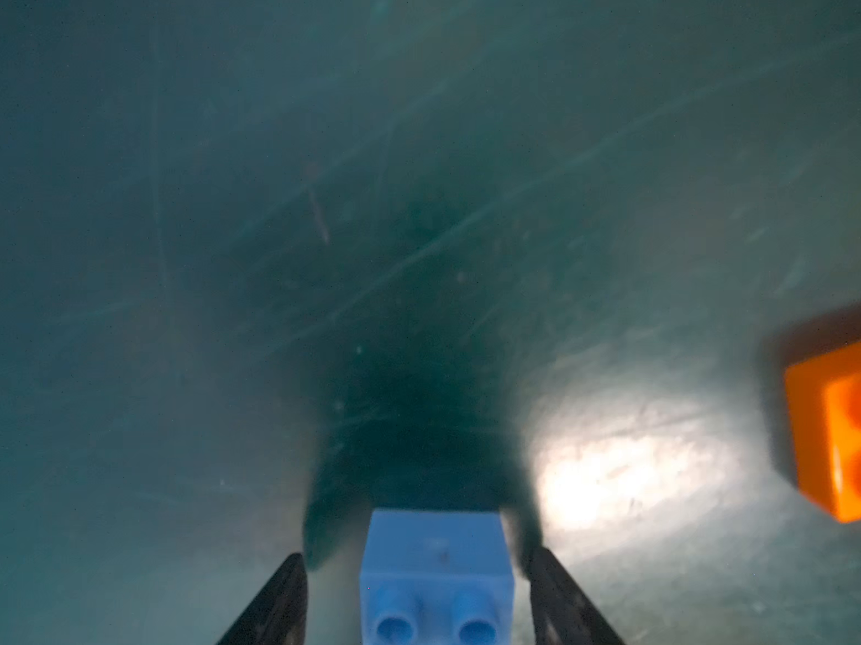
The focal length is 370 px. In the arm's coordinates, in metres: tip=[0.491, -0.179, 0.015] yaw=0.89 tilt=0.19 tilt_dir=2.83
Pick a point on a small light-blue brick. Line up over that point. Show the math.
Small light-blue brick: pixel (435, 575)
Spot straight below the gripper: (412, 561)
Offset right in the image ≈ 0.005 m
Offset up in the image ≈ 0.016 m (measured in the arm's xy plane; from this camera angle, the point appears below the landing spot)
Image right, in the arm's axes = (cos(yaw), sin(yaw)) = (cos(0.89), sin(0.89)) = (0.629, 0.777)
Image up, in the arm's axes = (-sin(yaw), cos(yaw)) = (-0.777, 0.629)
Move = offset right * image right + offset up * image up = 0.005 * (0.629, 0.777) + 0.016 * (-0.777, 0.629) = (-0.009, 0.014) m
New position = tip + move = (0.491, -0.179) + (-0.009, 0.014) = (0.482, -0.165) m
Length of the move = sqrt((-0.009)^2 + 0.014^2) = 0.017 m
Already lined up (within 0.02 m)? 0.017 < 0.02, so yes
